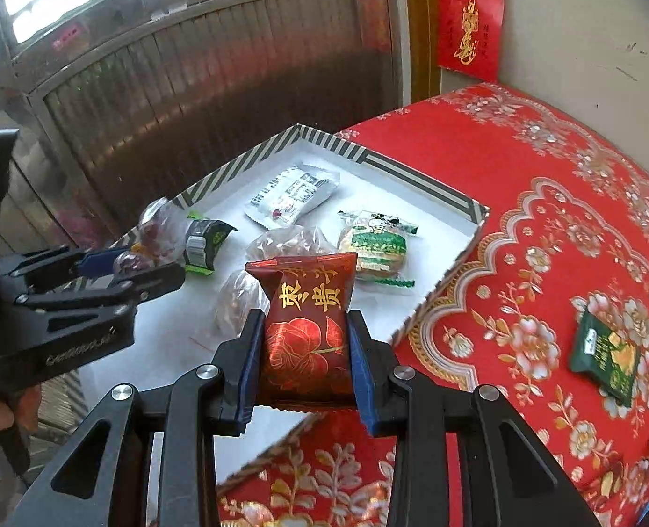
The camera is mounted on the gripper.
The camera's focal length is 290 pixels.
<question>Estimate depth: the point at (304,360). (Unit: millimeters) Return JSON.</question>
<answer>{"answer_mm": 97}</answer>
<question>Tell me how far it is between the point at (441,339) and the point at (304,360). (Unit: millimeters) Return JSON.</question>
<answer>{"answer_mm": 116}</answer>
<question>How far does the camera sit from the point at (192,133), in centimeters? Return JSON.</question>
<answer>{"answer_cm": 42.3}</answer>
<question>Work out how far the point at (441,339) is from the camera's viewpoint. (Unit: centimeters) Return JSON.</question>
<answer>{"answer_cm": 17.4}</answer>
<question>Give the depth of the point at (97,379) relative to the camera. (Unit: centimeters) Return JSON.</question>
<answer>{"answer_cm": 17.1}</answer>
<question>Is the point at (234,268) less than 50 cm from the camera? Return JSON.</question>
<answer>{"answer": true}</answer>
